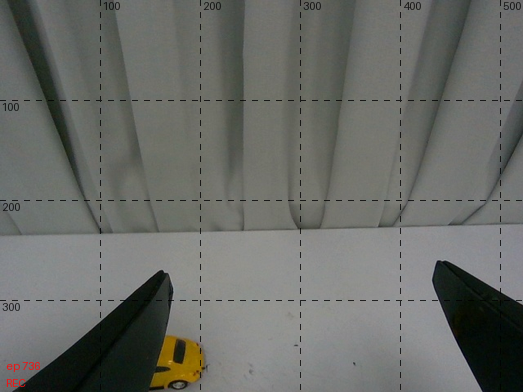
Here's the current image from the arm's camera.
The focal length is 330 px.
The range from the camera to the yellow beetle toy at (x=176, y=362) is 0.318 meters.
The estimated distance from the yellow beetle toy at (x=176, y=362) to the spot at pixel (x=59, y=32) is 0.377 meters.
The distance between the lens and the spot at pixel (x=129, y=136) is 0.441 meters.
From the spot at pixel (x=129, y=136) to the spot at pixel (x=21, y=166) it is 0.169 meters.
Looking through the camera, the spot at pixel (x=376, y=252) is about 0.496 meters away.
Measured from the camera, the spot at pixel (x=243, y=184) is 0.476 meters away.
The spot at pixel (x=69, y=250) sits 0.511 meters from the camera.
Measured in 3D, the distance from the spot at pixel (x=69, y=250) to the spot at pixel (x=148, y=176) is 0.189 meters.
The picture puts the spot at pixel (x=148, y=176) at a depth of 0.463 meters.
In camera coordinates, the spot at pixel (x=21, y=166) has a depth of 0.461 meters.
